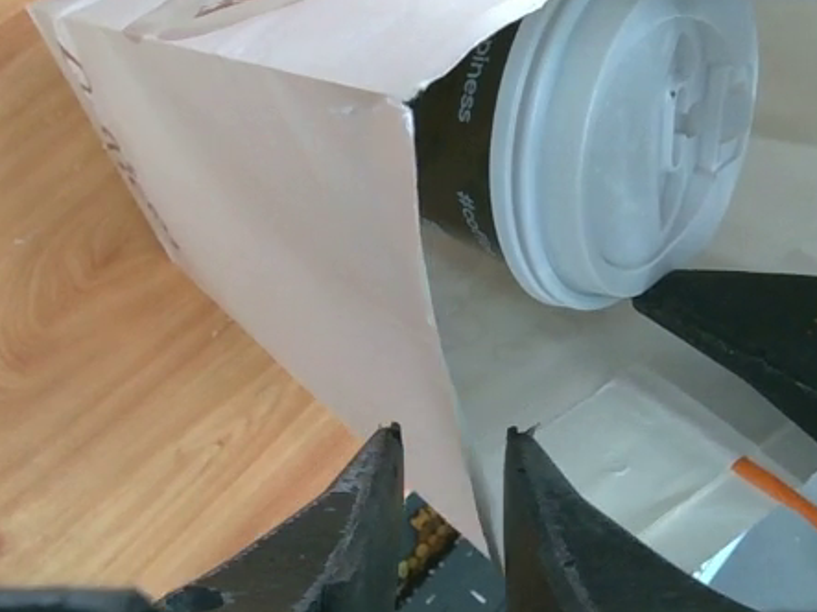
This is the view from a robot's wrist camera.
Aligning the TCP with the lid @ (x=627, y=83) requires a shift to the right.
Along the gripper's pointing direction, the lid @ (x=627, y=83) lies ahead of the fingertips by 70 millimeters.
